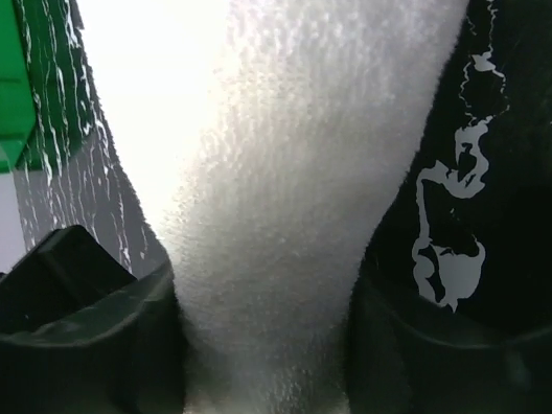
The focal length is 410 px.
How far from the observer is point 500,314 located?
11.5cm

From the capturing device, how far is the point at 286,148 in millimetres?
72

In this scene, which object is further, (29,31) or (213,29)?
(29,31)

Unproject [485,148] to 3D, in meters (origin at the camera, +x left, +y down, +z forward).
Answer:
(-0.057, -0.016, 0.112)

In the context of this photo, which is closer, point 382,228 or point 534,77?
point 534,77

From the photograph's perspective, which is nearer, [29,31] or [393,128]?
[393,128]

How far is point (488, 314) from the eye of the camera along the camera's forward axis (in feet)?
0.387

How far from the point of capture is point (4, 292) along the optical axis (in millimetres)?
161

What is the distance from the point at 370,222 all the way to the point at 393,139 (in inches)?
0.77

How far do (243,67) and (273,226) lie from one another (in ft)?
0.099

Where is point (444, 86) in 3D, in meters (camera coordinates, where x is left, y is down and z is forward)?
(-0.049, -0.035, 0.117)

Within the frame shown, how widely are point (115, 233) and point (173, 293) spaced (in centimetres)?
25.2

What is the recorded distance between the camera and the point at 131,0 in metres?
0.065

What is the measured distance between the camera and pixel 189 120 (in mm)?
71

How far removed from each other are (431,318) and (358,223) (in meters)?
0.023

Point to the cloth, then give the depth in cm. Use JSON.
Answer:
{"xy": [286, 205], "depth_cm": 7.8}

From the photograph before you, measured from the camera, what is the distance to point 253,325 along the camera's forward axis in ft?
0.304

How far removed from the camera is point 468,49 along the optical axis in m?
0.111
